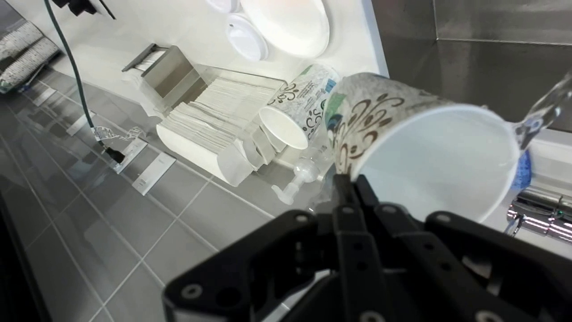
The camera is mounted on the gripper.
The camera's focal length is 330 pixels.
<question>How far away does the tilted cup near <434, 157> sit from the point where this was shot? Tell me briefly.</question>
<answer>Depth: 0.198 meters.</answer>
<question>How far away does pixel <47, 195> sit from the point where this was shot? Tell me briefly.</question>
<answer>Depth: 0.956 meters.</answer>
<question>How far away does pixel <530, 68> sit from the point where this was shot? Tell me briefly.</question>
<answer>Depth: 0.440 meters.</answer>
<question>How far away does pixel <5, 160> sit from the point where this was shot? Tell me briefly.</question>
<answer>Depth: 1.254 meters.</answer>
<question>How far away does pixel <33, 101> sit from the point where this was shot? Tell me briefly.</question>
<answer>Depth: 1.548 meters.</answer>
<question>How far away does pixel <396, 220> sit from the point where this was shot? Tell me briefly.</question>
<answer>Depth: 0.121 meters.</answer>
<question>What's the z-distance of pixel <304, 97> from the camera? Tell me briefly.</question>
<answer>About 0.457 meters.</answer>
